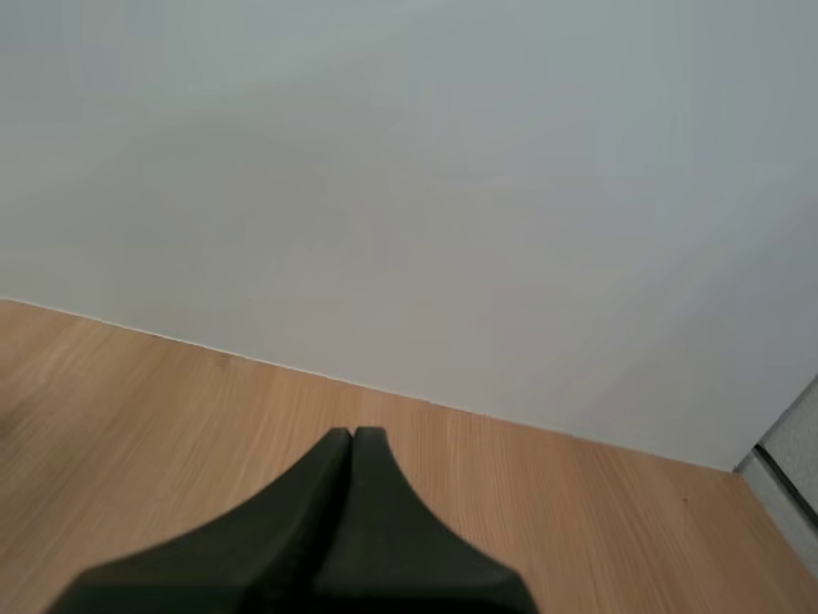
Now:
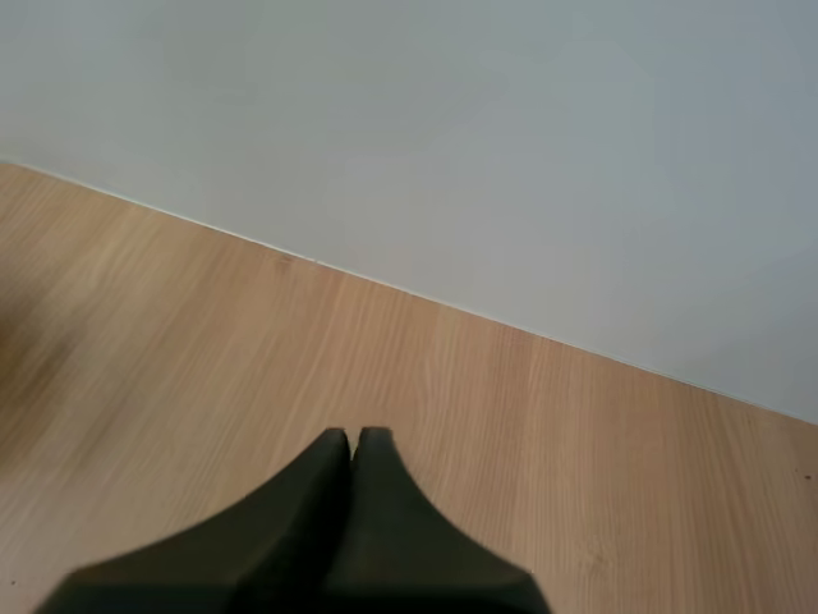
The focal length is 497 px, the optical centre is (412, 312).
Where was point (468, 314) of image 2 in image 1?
[388, 394]
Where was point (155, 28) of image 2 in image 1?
[140, 167]
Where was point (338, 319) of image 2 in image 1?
[275, 401]
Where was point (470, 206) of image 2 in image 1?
[383, 291]
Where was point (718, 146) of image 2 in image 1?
[544, 228]
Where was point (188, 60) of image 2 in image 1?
[162, 189]
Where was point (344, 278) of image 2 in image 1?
[278, 370]
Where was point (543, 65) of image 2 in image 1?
[423, 181]
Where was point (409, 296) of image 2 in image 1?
[337, 382]
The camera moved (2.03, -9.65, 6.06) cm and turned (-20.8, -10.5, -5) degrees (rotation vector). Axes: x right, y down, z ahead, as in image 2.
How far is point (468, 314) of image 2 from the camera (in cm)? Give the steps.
Match in image 1: (388, 394)
Lens distortion: small
With the camera's turn undone = (388, 394) rotated by (20.8, 10.5, 5) degrees = (481, 213)
Disparity in y = 213 - 314 = -101 px
Pixels from centre = 213 - 312 = -99 px
Depth = (focal length * move down - pixels from centre * move ahead) / disparity = (497 * (-9.65) - (-99) * 6.06) / (-101) = (-4796.05 - (-599.94)) / (-101) = -4196.11 / (-101) = 41.5 cm
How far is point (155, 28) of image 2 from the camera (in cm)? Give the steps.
Match in image 1: (140, 167)
Lens distortion: small
With the camera's turn undone = (140, 167) rotated by (20.8, 10.5, 5) degrees = (232, -63)
Disparity in y = -63 - 28 = -91 px
Pixels from centre = -63 - 312 = -375 px
Depth = (focal length * move down - pixels from centre * move ahead) / disparity = (497 * (-9.65) - (-375) * 6.06) / (-91) = (-4796.05 - (-2272.5)) / (-91) = -2523.55 / (-91) = 27.7 cm
